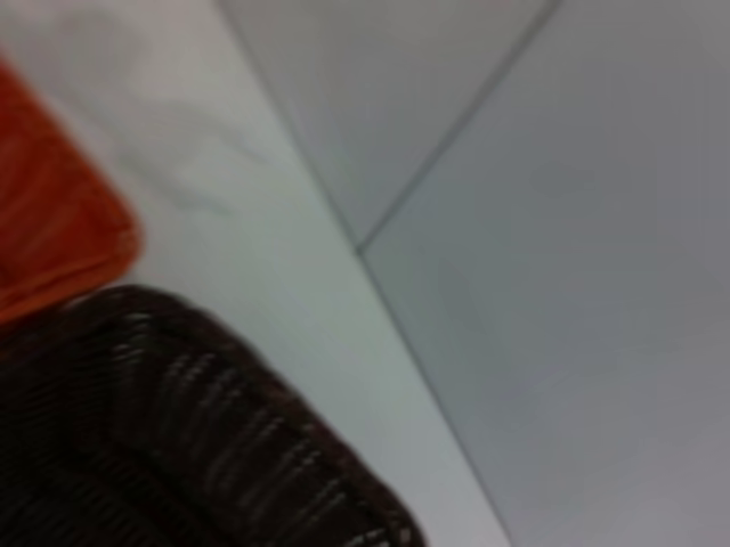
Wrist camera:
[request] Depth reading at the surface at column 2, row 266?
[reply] The depth of the surface at column 2, row 266 is 17.6 inches.
